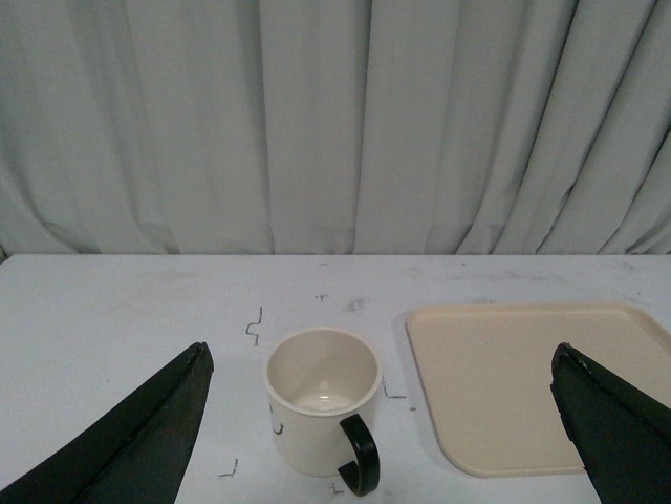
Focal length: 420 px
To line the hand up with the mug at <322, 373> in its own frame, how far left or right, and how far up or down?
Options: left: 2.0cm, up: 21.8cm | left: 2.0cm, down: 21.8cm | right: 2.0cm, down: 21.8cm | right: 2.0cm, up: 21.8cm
left: 2.0cm, down: 21.8cm
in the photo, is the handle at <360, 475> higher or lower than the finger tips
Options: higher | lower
lower
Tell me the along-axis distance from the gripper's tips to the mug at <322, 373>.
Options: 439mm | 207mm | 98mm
207mm
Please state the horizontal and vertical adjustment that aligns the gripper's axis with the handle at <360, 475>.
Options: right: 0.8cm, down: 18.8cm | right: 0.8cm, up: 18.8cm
right: 0.8cm, down: 18.8cm
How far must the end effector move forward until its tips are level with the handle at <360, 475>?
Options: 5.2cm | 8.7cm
8.7cm
